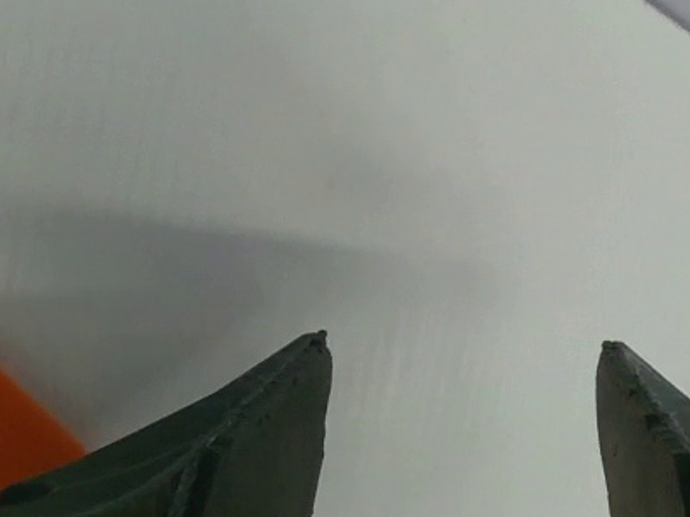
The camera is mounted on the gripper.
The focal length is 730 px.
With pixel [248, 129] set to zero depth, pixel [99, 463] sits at -65 millimeters.
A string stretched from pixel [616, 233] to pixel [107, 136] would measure 160 millimeters.
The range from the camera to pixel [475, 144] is 193 millimeters.
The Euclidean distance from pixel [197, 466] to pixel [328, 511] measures 97 millimeters.
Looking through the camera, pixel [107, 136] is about 143 millimeters away.
